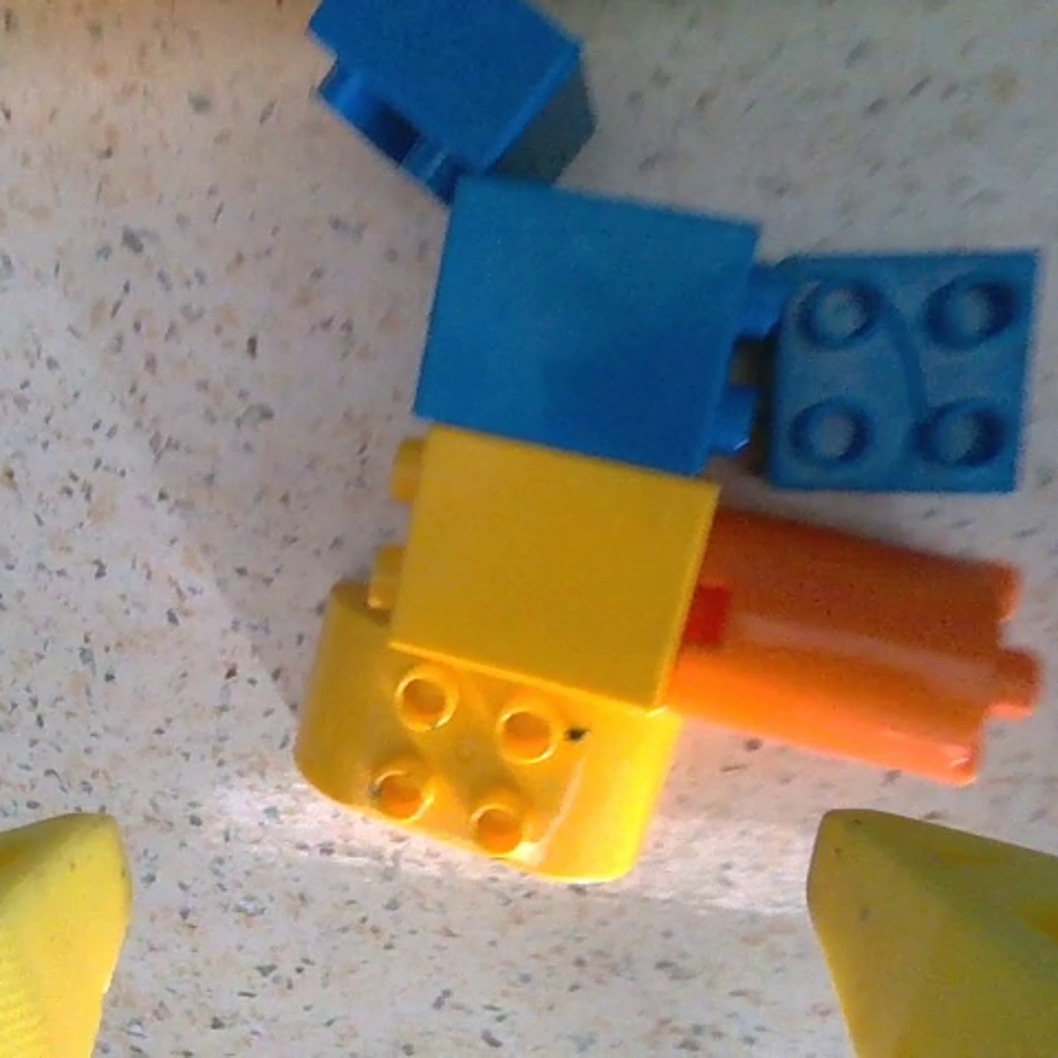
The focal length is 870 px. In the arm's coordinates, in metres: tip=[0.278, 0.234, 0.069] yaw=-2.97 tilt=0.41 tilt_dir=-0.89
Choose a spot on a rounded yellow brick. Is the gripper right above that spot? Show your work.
Rounded yellow brick: at (486, 772)
Spot straight below the gripper: (518, 746)
Error right in the image ~ -0.006 m
Error up in the image ~ -0.005 m
Image right, in the arm's axes = (cos(yaw), sin(yaw)) = (cos(-2.97), sin(-2.97)) = (-0.985, -0.171)
Image up, in the arm's axes = (-sin(yaw), cos(yaw)) = (0.171, -0.985)
Move = error right * image right + error up * image up = -0.006 * (-0.985, -0.171) + (-0.005) * (0.171, -0.985) = (0.005, 0.006) m
Goal = tip + move = (0.278, 0.234) + (0.005, 0.006) = (0.283, 0.240) m
Length of the move = sqrt(0.005**2 + 0.006**2) = 0.008 m
Lined up (within 0.02 m)? 0.008 < 0.02, so yes
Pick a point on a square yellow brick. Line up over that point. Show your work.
Square yellow brick: at (552, 563)
Spot straight below the gripper: (518, 746)
Error right in the image ~ 0.006 m
Error up in the image ~ 0.029 m
Image right, in the arm's axes = (cos(yaw), sin(yaw)) = (cos(-2.97), sin(-2.97)) = (-0.985, -0.171)
Image up, in the arm's axes = (-sin(yaw), cos(yaw)) = (0.171, -0.985)
Move = error right * image right + error up * image up = 0.006 * (-0.985, -0.171) + 0.029 * (0.171, -0.985) = (-0.001, -0.030) m
Goal = tip + move = (0.278, 0.234) + (-0.001, -0.030) = (0.277, 0.204) m
Length of the move = sqrt((-0.001)**2 + (-0.030)**2) = 0.030 m
Lined up already (within 0.02 m)? 0.030 >= 0.02, so no
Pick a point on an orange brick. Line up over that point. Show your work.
Orange brick: at (849, 651)
Spot straight below the gripper: (518, 746)
Error right in the image ~ 0.044 m
Error up in the image ~ 0.018 m
Image right, in the arm's axes = (cos(yaw), sin(yaw)) = (cos(-2.97), sin(-2.97)) = (-0.985, -0.171)
Image up, in the arm's axes = (-sin(yaw), cos(yaw)) = (0.171, -0.985)
Move = error right * image right + error up * image up = 0.044 * (-0.985, -0.171) + 0.018 * (0.171, -0.985) = (-0.040, -0.025) m
Goal = tip + move = (0.278, 0.234) + (-0.040, -0.025) = (0.238, 0.209) m
Length of the move = sqrt((-0.040)**2 + (-0.025)**2) = 0.047 m
Lined up already (within 0.02 m)? 0.047 >= 0.02, so no
